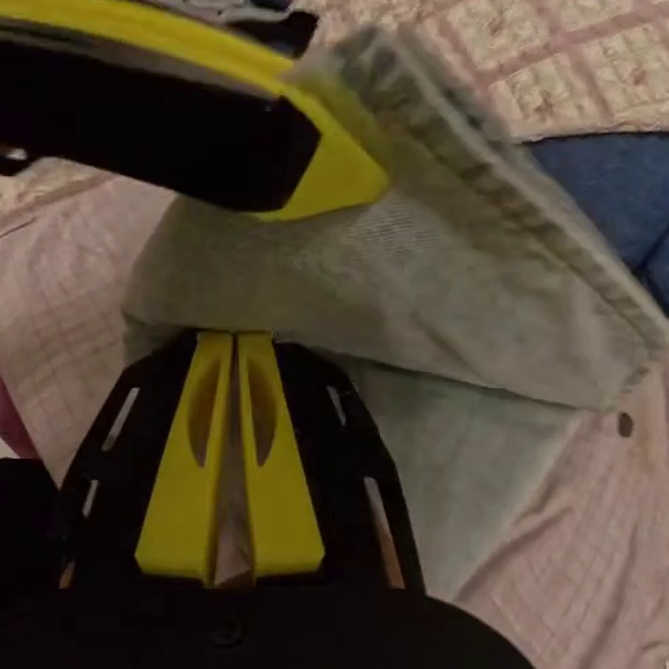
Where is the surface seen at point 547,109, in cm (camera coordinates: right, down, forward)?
(38.5, -37.8, 55.5)

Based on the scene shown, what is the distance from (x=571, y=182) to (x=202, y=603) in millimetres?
772

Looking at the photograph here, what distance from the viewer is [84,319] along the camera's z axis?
335 millimetres

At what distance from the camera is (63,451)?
24.7cm

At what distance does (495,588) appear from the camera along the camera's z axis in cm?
24.9

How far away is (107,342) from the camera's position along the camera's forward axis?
1.059 ft

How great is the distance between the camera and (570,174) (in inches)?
23.21

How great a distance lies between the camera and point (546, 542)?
28.1 centimetres

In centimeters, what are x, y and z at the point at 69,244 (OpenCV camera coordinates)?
(-33.8, -12.0, 41.0)

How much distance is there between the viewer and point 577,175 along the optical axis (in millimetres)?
584

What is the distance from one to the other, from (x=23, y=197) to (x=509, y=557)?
836 mm

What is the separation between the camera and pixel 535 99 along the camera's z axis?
0.56 metres

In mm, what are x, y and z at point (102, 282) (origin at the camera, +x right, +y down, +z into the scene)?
(-256, -59, 371)

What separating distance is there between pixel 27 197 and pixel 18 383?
431 mm

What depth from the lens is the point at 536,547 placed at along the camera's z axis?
0.28 m

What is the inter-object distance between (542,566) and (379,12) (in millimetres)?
975
